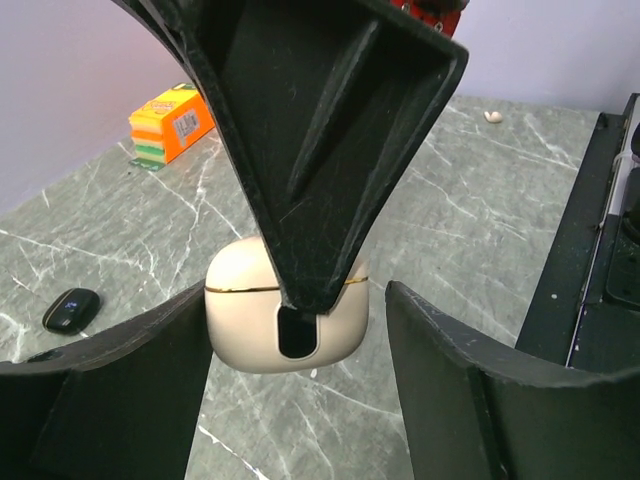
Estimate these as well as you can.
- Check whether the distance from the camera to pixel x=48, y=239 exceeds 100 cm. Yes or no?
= No.
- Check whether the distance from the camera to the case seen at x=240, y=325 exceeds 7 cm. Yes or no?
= Yes.
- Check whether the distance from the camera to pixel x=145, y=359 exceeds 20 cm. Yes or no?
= No.
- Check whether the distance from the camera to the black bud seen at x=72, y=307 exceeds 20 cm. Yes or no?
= Yes.
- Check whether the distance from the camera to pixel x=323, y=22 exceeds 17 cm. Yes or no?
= No.
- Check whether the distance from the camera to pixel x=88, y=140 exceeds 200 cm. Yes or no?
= No.
